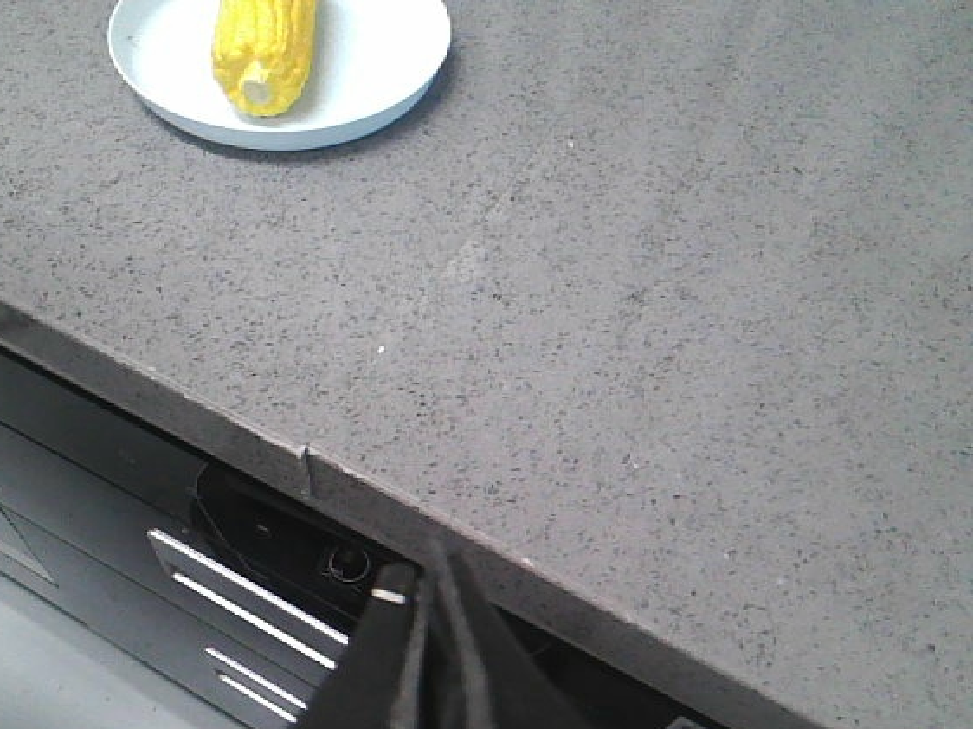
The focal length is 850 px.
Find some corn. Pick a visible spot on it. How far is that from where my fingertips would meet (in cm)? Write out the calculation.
Where the fingertips would meet: at (435, 629), depth ~ 11.7 cm
Corn: at (264, 47), depth ~ 41.3 cm
Ahead = object depth - fingertip depth = 41.3 - 11.7 = 29.6 cm
Right of the fingertips ~ -7.5 cm
Down from the fingertips ~ -19.9 cm
Total distance = sqrt(ahead**2 + right**2 + down**2) = sqrt(29.6**2 + (-7.5)**2 + (-19.9)**2) = 36.4 cm
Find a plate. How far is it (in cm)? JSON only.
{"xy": [378, 59], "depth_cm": 47.9}
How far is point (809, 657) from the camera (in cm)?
29.5
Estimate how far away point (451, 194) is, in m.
0.424
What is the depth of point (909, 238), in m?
0.419
